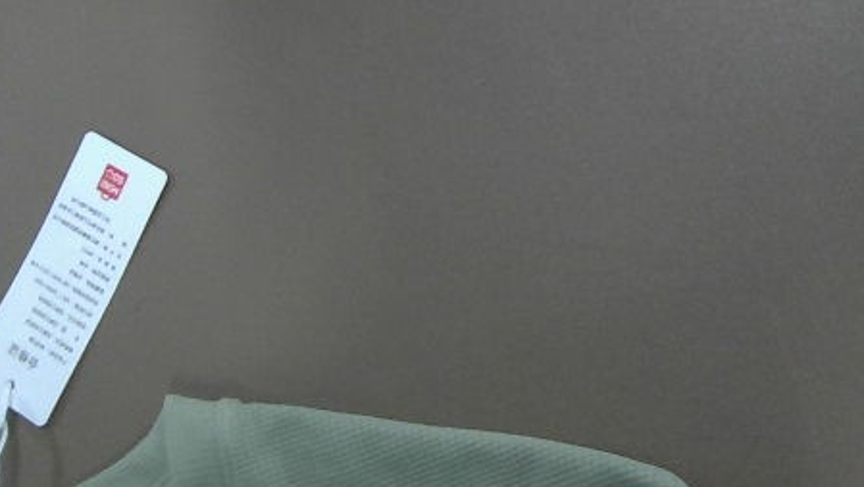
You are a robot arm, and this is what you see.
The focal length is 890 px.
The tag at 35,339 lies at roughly 32.2 cm from the camera.
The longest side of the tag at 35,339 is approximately 9.2 cm.
